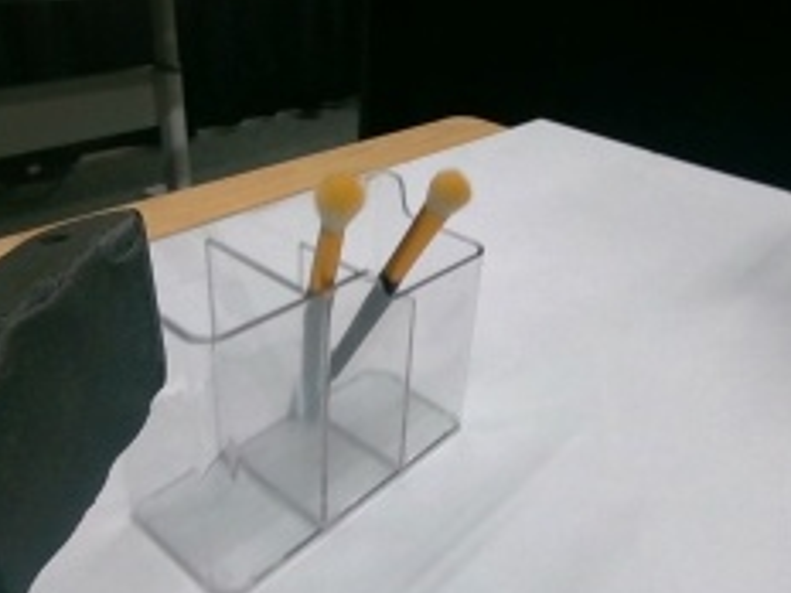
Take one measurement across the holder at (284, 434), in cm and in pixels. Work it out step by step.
Actual size ≈ 14.6 cm
Opposite edges: (130, 484), (455, 235)
Size in pixels = √((455 - 130)² + (484 - 235)²) = 409 px
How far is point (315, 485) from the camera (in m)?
0.249
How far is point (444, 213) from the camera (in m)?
0.213
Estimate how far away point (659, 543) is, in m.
0.275
